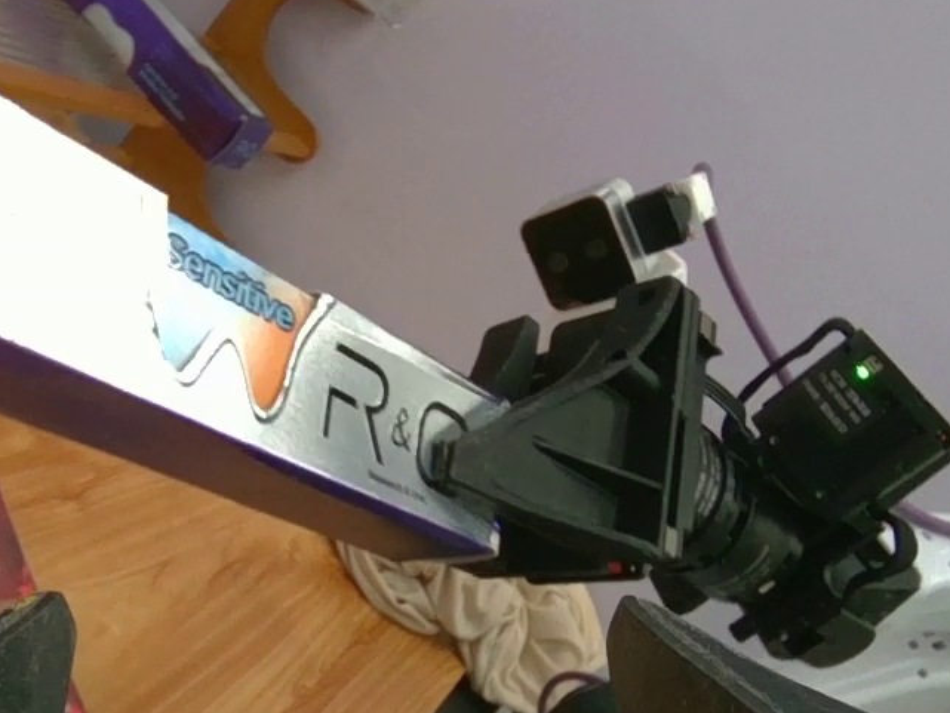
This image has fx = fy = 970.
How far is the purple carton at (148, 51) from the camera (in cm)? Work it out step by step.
Real span ~ 4.7 cm
Edges: (127, 71), (180, 24)
Span in pixels = sqrt((180 - 127)**2 + (71 - 24)**2) = 71 px
Depth = focal length * real span / span in pixels = 970 * 4.7 / 71 = 64.2 cm
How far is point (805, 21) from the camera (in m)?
0.717
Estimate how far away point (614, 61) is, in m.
0.775
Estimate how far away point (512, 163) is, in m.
0.825
